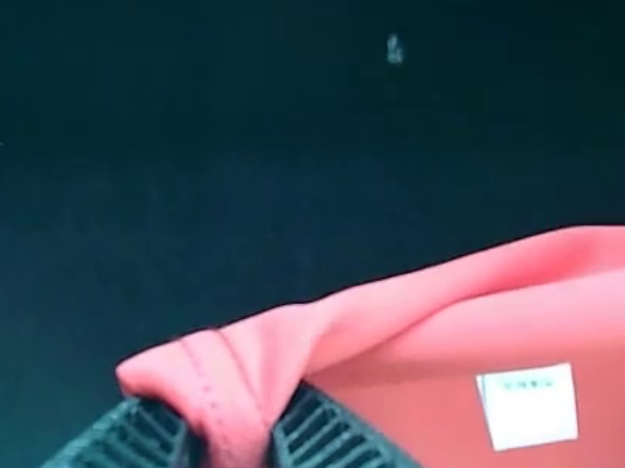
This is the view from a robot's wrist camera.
Q1. What's the camera's distance to the point at (203, 115), in centimeters? Format: JSON
A1. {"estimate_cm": 25.8}

Q2. Measure how far the point at (257, 298) and the point at (286, 141) are from each other. Measure in centimeters. Format: JSON
A2. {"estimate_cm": 5.9}

Q3. What's the range from the camera to the point at (541, 120), in centimeters? Format: JSON
A3. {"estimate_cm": 25.6}

Q4. What's the camera's distance to the point at (286, 141), in centimeters? Format: JSON
A4. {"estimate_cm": 25.9}

Q5. what depth is the point at (507, 28) at
Measure in centimeters. Format: JSON
A5. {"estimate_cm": 26.3}

